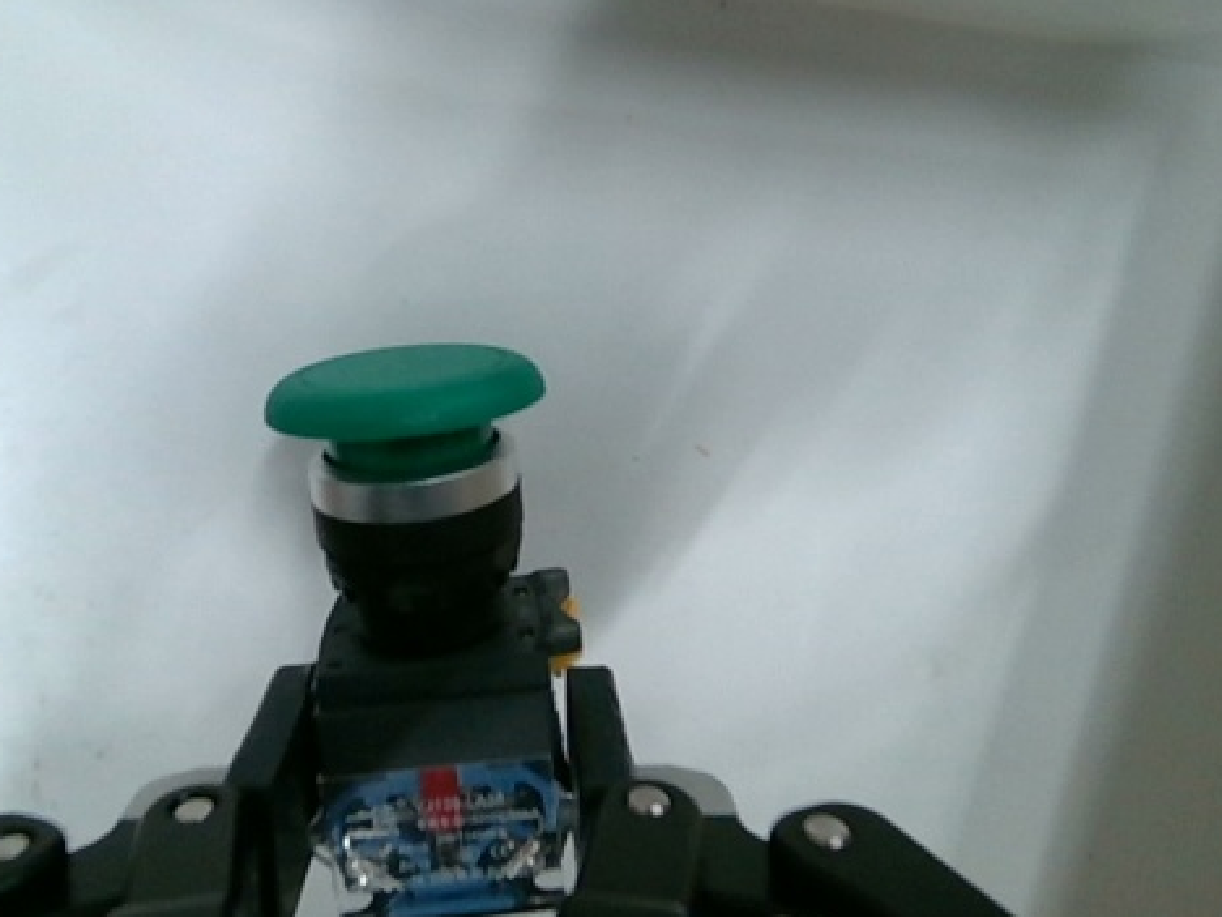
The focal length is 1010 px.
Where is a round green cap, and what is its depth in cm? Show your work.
Location: (403, 411)
Opposite edges: (274, 427), (538, 397)
Apparent size = √((538 − 274)² + (427 − 397)²) = 266 px
Actual size ≈ 3.8 cm
Distance from the camera = focal length × actual size ÷ apparent size = 1010 × 3.8 ÷ 266 = 14.4 cm
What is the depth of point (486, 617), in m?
0.15
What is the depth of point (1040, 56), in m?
0.18
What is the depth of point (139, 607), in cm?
17.5
